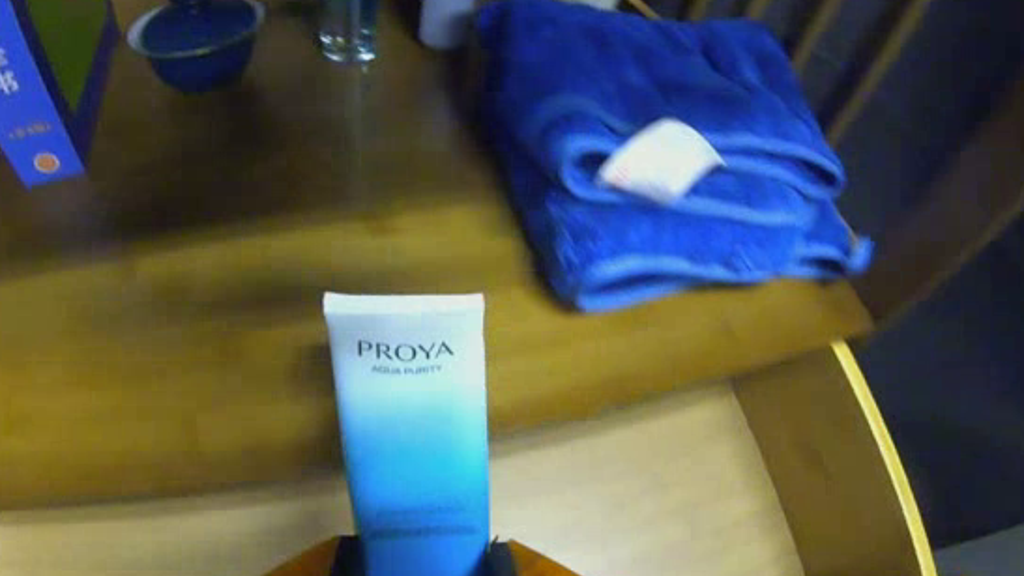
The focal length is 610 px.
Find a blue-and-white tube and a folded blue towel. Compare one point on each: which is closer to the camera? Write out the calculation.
Blue-and-white tube: pixel (410, 474), depth ~ 14.0 cm
Folded blue towel: pixel (656, 146), depth ~ 22.0 cm
Compare the depths: 14.0 < 22.0
Answer: blue-and-white tube
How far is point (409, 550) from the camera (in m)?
0.139
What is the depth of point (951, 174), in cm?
19.6
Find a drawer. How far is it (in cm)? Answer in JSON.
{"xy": [646, 511], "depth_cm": 32.4}
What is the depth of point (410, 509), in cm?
14.0
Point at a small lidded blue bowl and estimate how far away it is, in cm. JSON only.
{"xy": [197, 34], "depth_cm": 27.1}
